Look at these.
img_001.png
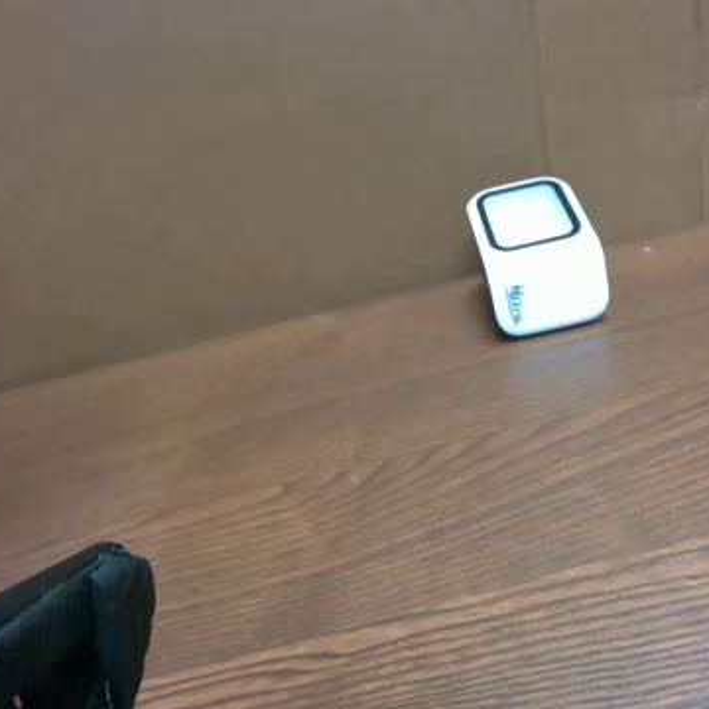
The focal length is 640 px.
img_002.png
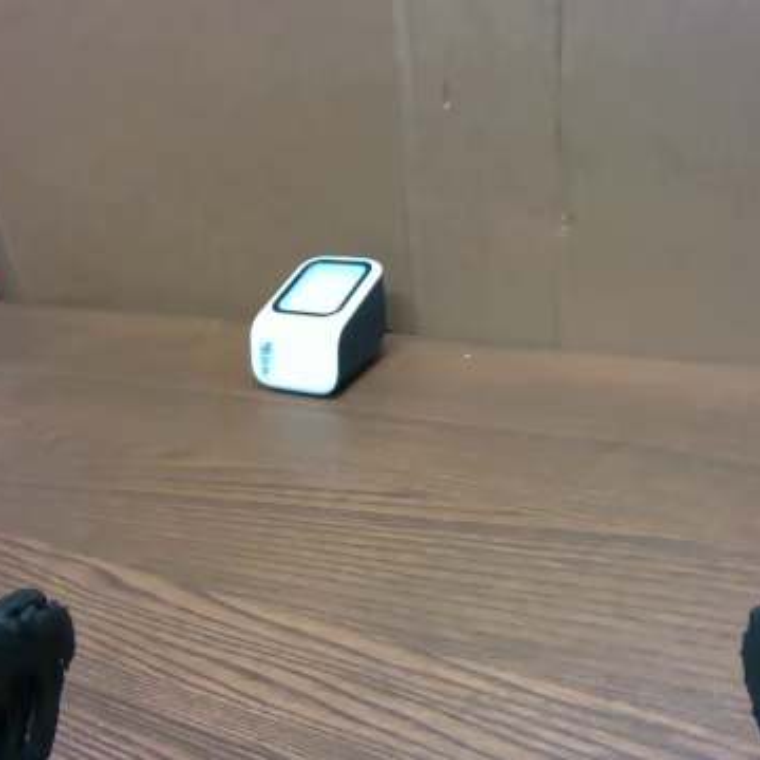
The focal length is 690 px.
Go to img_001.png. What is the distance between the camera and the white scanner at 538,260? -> The distance between the lens and the white scanner at 538,260 is 48.1 centimetres.
